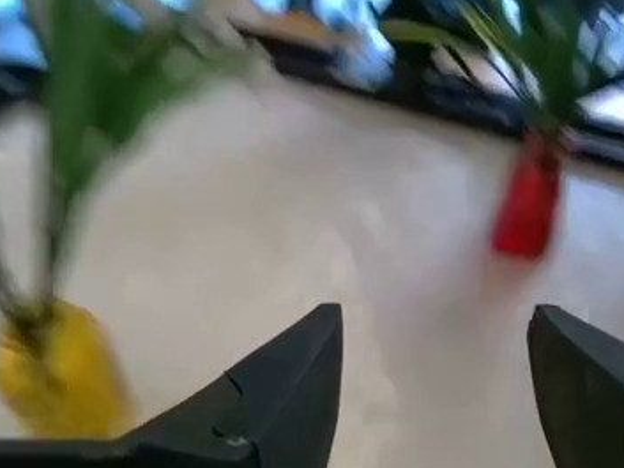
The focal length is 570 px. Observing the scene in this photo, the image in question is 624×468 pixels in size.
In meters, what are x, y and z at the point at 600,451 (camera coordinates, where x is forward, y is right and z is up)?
(0.070, 0.037, -0.028)

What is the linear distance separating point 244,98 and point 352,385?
1.346 ft

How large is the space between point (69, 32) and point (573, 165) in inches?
20.76

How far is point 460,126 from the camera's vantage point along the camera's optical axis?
2.154ft

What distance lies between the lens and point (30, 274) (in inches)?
18.70

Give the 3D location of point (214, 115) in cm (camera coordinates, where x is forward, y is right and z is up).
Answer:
(65.9, -10.8, 13.3)

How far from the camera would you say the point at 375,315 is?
1.471ft

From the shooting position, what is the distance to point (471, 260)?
493mm

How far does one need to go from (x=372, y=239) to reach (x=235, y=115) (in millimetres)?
246

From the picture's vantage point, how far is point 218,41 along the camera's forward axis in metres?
0.27

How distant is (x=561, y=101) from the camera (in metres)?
0.38

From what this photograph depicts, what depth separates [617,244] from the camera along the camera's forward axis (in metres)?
0.51

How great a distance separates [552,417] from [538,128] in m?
0.36

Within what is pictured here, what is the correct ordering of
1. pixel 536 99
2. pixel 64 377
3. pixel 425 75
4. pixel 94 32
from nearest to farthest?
1. pixel 94 32
2. pixel 64 377
3. pixel 536 99
4. pixel 425 75

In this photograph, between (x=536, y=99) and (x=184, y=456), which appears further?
(x=536, y=99)

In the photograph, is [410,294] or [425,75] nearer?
[410,294]

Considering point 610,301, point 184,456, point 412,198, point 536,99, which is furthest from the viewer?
point 412,198

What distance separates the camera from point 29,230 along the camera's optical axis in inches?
20.21

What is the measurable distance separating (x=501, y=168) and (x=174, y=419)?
0.58 m

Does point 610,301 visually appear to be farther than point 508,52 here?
Yes

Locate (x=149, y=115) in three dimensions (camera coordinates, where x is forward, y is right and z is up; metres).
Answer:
(0.270, -0.074, 0.054)

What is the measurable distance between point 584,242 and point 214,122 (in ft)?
1.33

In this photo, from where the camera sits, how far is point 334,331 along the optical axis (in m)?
0.09
